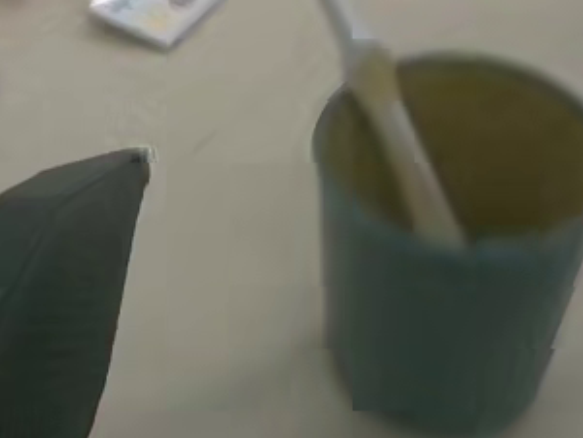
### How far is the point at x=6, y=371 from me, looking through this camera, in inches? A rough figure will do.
roughly 3 in

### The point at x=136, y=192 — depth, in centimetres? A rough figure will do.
roughly 10 cm

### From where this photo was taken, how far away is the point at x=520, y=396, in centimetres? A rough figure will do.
roughly 24 cm

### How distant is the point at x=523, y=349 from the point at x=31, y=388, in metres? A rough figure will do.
roughly 0.17 m

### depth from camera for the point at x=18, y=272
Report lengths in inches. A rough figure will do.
roughly 3 in

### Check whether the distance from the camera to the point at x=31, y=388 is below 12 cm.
yes

